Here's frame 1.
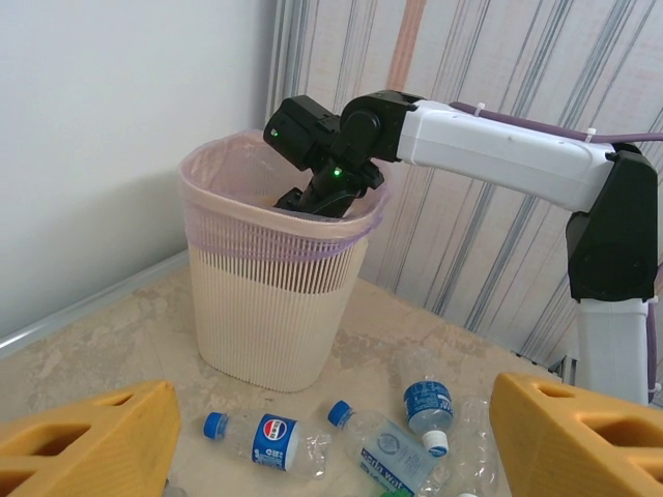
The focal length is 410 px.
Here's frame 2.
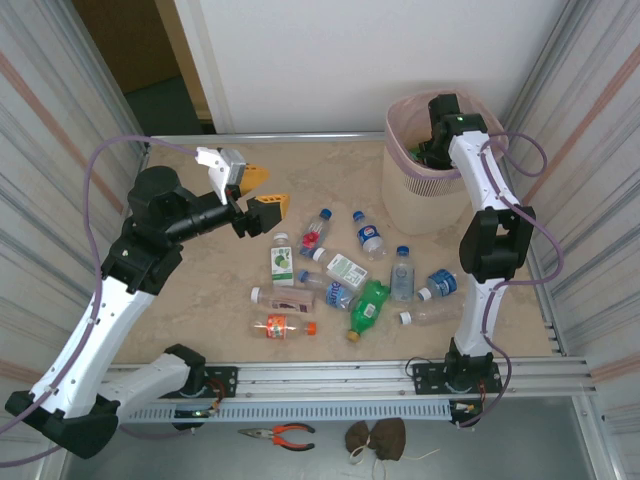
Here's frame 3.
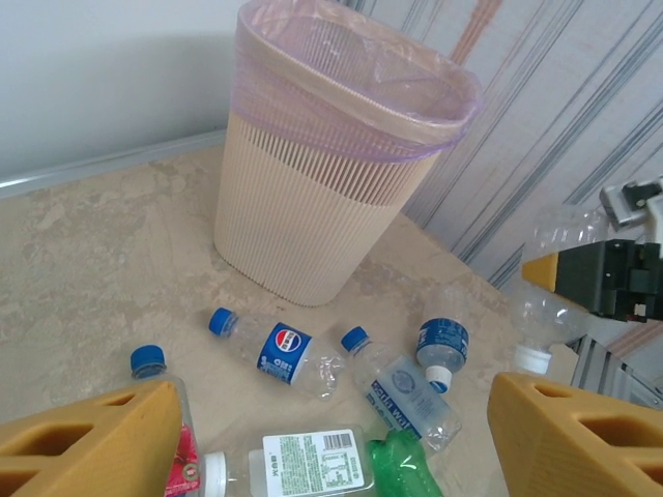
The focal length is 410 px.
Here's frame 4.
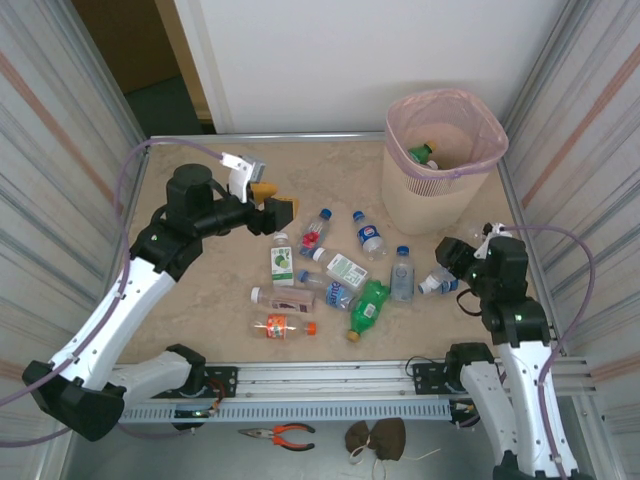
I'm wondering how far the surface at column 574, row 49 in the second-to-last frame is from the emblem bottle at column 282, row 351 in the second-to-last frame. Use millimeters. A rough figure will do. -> Roughly 602 millimetres
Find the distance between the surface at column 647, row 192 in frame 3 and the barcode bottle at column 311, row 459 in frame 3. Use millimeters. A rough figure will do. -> Roughly 386 millimetres
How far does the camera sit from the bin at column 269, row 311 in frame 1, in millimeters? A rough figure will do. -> Roughly 498 millimetres
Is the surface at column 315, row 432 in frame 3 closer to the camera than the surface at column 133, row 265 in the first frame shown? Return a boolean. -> True
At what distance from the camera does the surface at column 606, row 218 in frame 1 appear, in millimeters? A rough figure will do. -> Roughly 326 millimetres
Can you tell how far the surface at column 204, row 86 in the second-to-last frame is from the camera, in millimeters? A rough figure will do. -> Roughly 756 millimetres
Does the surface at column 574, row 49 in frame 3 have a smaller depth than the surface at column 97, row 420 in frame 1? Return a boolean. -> False
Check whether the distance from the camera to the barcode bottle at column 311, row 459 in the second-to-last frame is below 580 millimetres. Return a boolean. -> True
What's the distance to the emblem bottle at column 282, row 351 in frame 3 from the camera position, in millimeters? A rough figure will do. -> Roughly 426 millimetres
